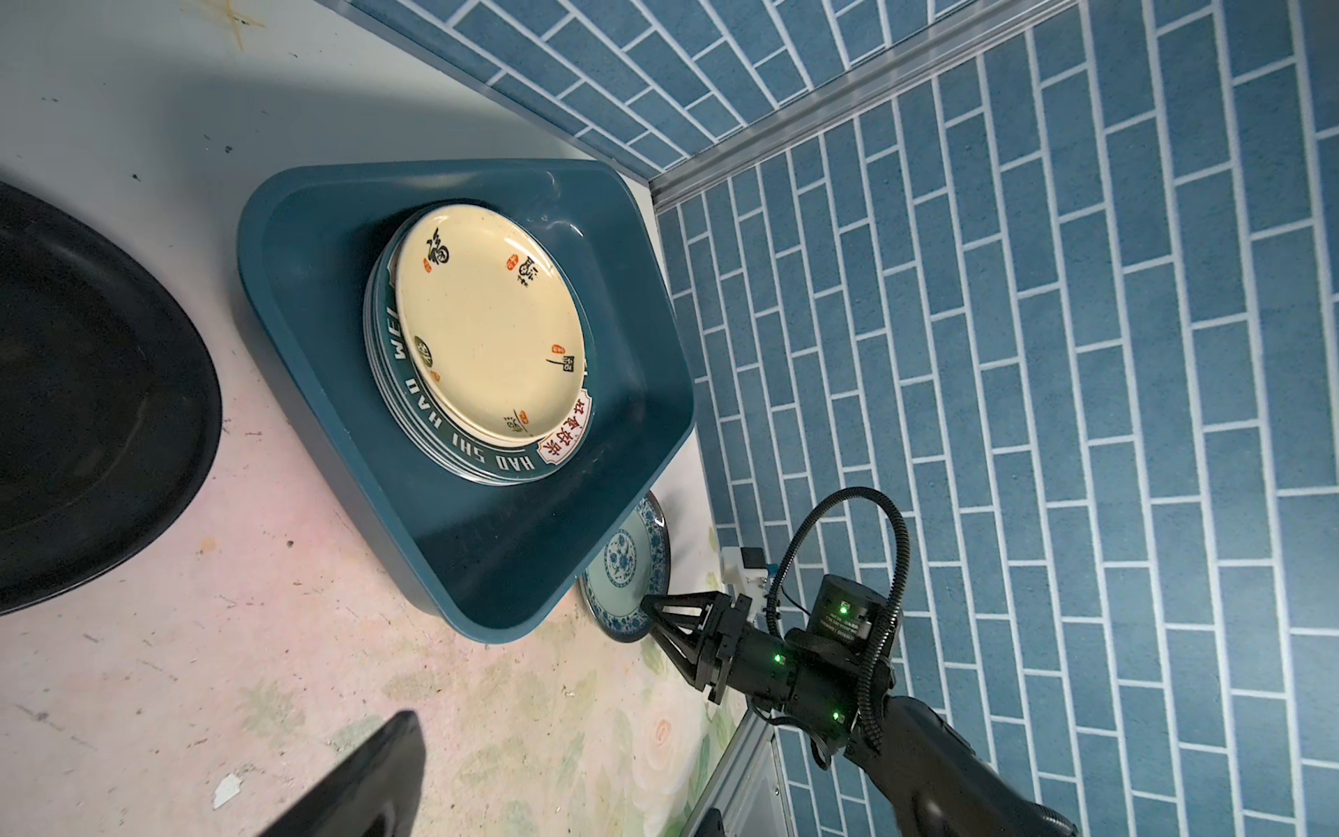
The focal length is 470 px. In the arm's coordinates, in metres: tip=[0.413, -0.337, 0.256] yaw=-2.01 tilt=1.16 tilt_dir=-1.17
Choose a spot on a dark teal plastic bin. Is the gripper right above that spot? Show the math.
Dark teal plastic bin: pixel (304, 239)
Spot straight below the gripper: (214, 663)
Offset right in the picture ≈ -0.011 m (measured parallel to the ground, though from here the point appears right of the landing spot)
Offset up in the picture ≈ 0.198 m
Picture right, in the arm's axes = (cos(yaw), sin(yaw)) = (cos(-2.01), sin(-2.01)) = (-0.425, -0.905)
Picture up, in the arm's axes = (-sin(yaw), cos(yaw)) = (0.905, -0.425)
Move = offset right × picture right + offset up × picture up = -0.011 × (-0.425, -0.905) + 0.198 × (0.905, -0.425) = (0.184, -0.074) m
Target = tip + move = (0.413, -0.337) + (0.184, -0.074) = (0.597, -0.411) m
Distance to move = √(0.184² + (-0.074)²) = 0.198 m
Lined up (within 0.02 m)? 0.198 ≥ 0.02, so no
